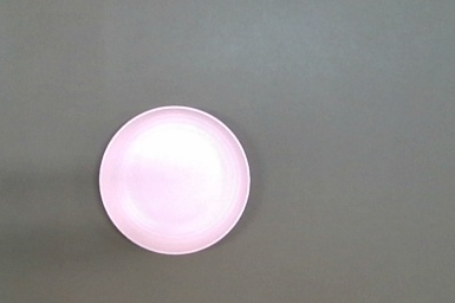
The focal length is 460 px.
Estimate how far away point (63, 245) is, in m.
0.631
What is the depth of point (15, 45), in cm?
59.3
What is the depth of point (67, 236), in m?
0.630
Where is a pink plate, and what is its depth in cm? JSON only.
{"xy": [175, 171], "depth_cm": 61.8}
